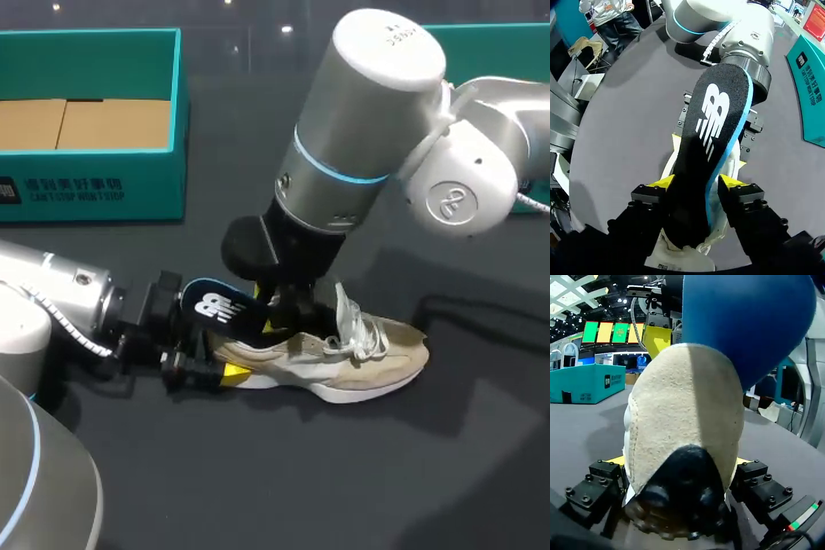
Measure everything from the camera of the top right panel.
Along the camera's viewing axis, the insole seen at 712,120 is 0.096 m out.
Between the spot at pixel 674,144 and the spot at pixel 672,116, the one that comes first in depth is the spot at pixel 674,144.
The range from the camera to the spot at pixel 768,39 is 0.122 m.
